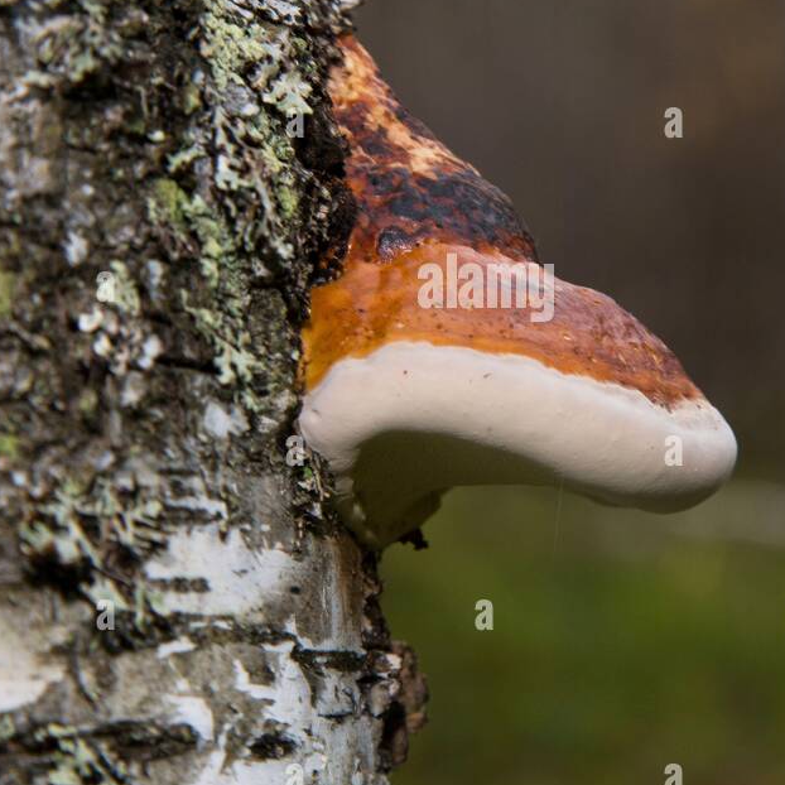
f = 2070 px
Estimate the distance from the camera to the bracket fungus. ~414 millimeters
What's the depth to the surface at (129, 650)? ~389 millimeters
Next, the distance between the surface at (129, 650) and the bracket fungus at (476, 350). ~90 millimeters
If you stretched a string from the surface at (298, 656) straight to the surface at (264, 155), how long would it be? ~100 millimeters
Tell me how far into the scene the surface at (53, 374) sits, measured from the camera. ~389 millimeters
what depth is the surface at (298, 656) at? ~408 millimeters
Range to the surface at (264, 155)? ~415 millimeters
